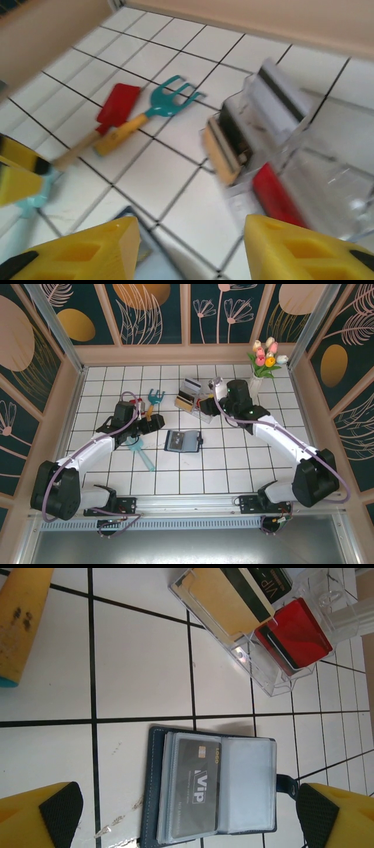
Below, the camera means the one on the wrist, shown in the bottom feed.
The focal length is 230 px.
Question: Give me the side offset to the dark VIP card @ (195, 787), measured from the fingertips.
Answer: right by 0.007 metres

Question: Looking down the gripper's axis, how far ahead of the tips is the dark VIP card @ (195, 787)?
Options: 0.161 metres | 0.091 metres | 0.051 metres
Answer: 0.091 metres

